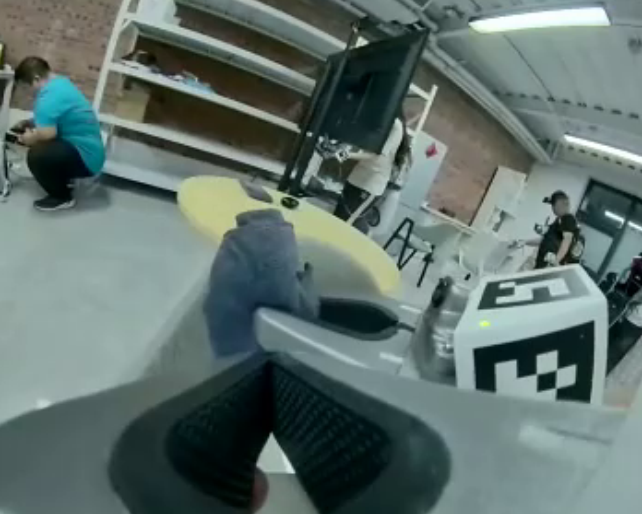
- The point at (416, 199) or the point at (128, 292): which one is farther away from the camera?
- the point at (416, 199)
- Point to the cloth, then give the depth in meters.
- (253, 275), 0.19 m
